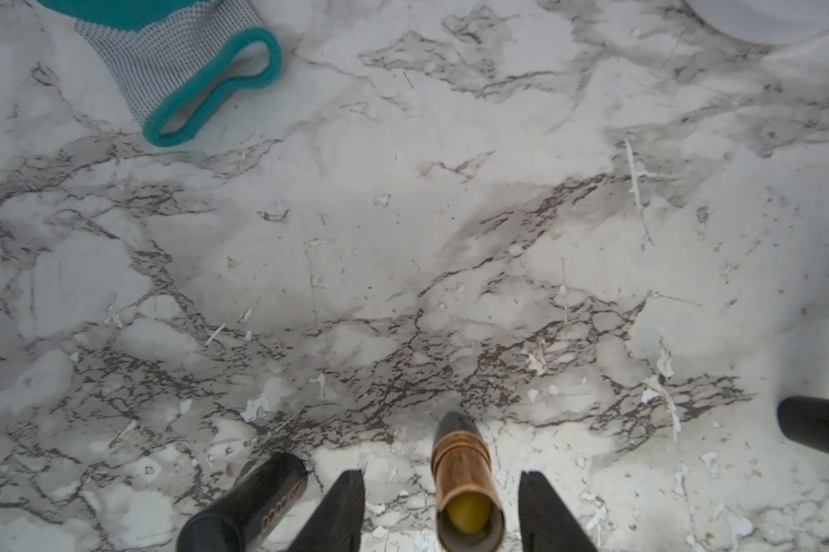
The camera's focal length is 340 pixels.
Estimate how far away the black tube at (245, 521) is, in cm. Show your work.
True size: about 1.8 cm
Edges: (219, 499), (264, 536)
Size in pixels = sqrt((264 - 219)^2 + (536 - 499)^2) = 58 px
Distance from the camera = focal length * true size / size in pixels = 340 * 1.8 / 58 = 10.6 cm
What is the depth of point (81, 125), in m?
0.156
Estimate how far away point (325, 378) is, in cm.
14.5
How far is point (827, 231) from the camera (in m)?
0.150
